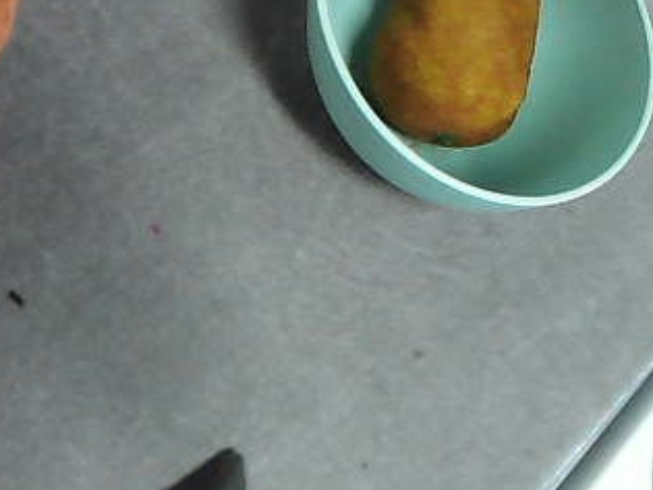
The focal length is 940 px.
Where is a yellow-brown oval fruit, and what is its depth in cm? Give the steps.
Location: (452, 57)
Edge pixels: (382, 27), (531, 60)
Apparent size = √((531 − 382)² + (60 − 27)²) = 153 px
Real size ≈ 5.1 cm
Depth = focal length × real size ÷ apparent size = 940 × 5.1 ÷ 153 = 31.3 cm
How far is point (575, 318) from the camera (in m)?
0.345
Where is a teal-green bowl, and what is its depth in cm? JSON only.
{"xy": [587, 111], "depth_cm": 33.0}
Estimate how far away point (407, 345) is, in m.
0.313
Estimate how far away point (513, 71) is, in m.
0.309
